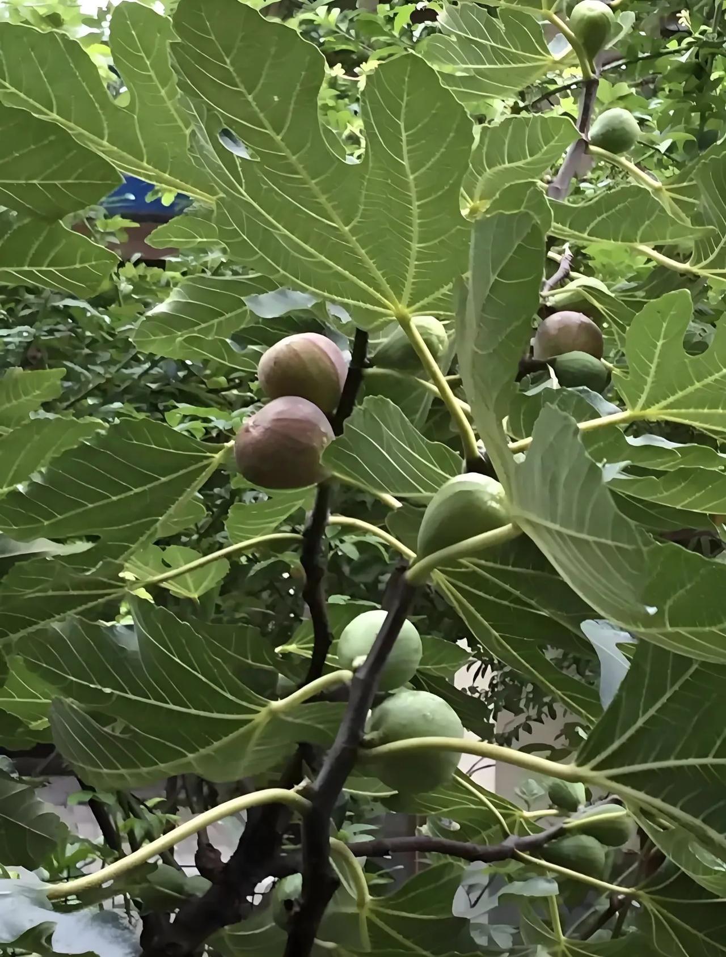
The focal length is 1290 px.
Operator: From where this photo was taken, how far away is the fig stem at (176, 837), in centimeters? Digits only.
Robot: 54.3
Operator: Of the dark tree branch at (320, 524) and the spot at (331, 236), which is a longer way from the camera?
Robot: dark tree branch at (320, 524)
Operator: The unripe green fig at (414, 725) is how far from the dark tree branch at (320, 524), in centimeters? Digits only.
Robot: 11.4
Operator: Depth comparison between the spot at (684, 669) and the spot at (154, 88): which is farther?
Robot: spot at (154, 88)
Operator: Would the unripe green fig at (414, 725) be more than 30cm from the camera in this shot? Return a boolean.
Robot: true
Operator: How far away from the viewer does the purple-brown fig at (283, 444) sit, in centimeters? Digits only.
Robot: 57.9
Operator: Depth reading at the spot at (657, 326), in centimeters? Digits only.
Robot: 56.8
